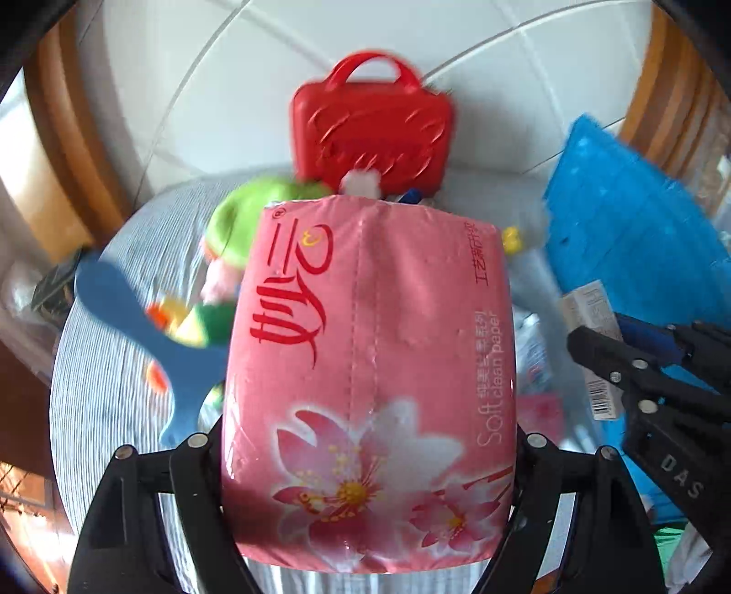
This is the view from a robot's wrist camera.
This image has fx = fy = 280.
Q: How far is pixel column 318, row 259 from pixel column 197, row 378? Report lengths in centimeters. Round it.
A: 22 cm
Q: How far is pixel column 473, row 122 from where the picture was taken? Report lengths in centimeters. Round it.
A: 56 cm
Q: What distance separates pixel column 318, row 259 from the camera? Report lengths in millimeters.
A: 84 mm
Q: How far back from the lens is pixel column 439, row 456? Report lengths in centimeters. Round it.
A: 7 cm
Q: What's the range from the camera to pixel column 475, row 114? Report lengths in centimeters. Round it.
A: 54 cm
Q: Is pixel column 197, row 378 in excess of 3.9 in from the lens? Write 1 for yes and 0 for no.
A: 1
